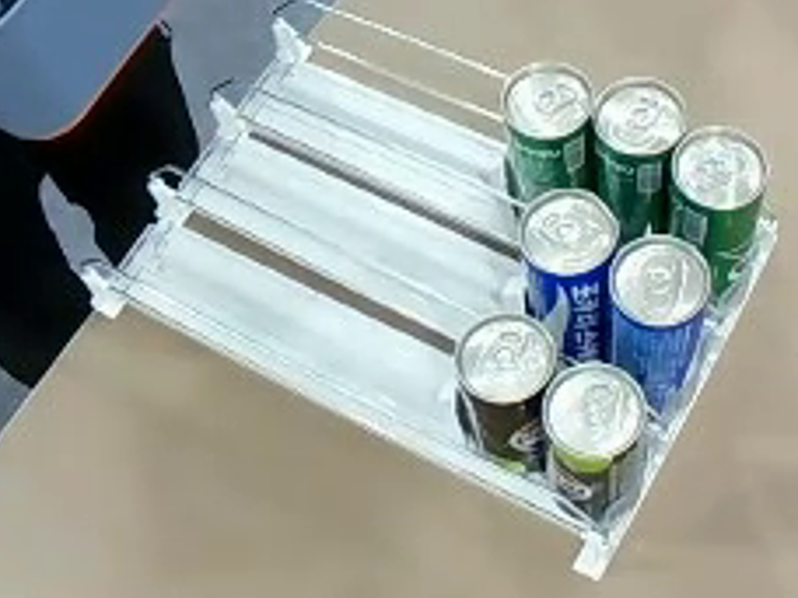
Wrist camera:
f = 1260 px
Question: Determine whether the dark can @ (505, 358) is wider than 4 in.
Answer: no

Question: Need depth of the dark can @ (505, 358) from the camera. Give it in inches. Just the number.
Answer: 25.1

